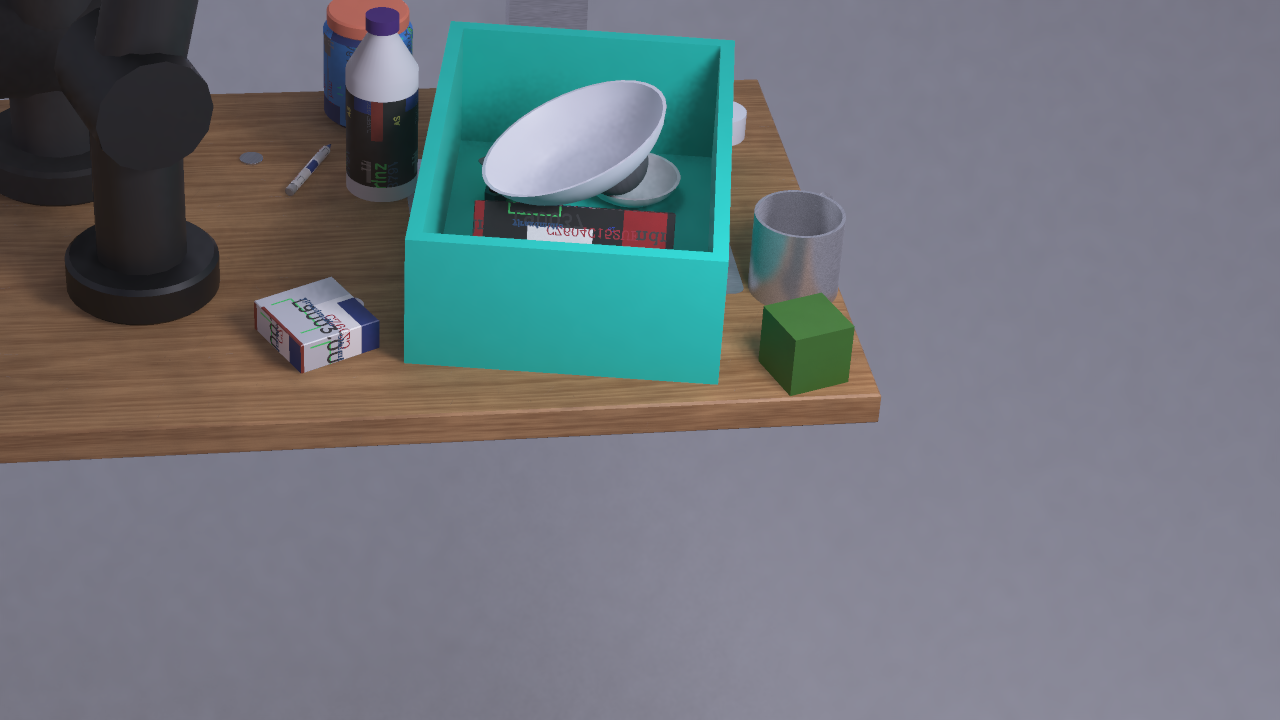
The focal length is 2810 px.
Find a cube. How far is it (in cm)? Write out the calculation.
Location: (806, 344)
Edges: (759, 355), (853, 333)
Size in pixels = √((853 - 759)² + (355 - 333)²) = 97 px
Actual size ≈ 8.4 cm
Depth = focal length × actual size / size in pixels = 2810 × 8.4 / 97 = 243.3 cm
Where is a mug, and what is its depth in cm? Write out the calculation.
Location: (796, 246)
Edges: (751, 244), (841, 252)
Size in pixels = √((841 - 751)² + (252 - 244)²) = 90 px
Actual size ≈ 7.7 cm
Depth = focal length × actual size / size in pixels = 2810 × 7.7 / 90 = 240.4 cm
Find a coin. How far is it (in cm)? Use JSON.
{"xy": [251, 158], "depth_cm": 257.6}
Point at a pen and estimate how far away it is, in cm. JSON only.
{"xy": [307, 170], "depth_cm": 255.1}
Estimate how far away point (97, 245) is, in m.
2.354
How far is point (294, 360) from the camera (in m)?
2.302
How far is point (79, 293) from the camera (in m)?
2.345
